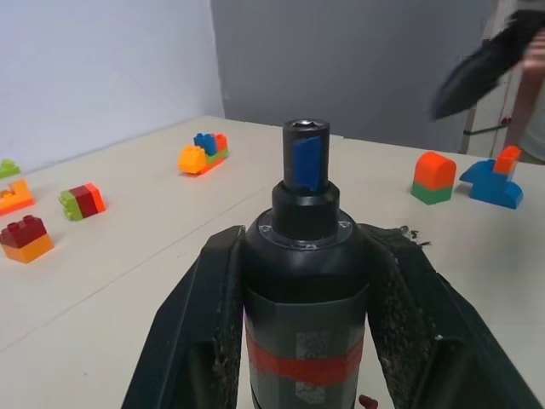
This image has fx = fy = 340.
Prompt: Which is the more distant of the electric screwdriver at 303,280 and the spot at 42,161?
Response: the spot at 42,161

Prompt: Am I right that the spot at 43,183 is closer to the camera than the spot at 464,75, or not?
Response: no

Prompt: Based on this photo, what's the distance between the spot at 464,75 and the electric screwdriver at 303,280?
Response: 16.9 centimeters

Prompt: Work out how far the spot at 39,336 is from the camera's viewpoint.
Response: 25.2 centimeters

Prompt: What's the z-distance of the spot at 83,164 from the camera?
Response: 59.0 centimeters

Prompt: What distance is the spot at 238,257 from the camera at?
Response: 8.0 centimeters

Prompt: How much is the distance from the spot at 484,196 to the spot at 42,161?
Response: 68.3 centimeters

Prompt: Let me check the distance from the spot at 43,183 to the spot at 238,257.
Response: 56.7 centimeters

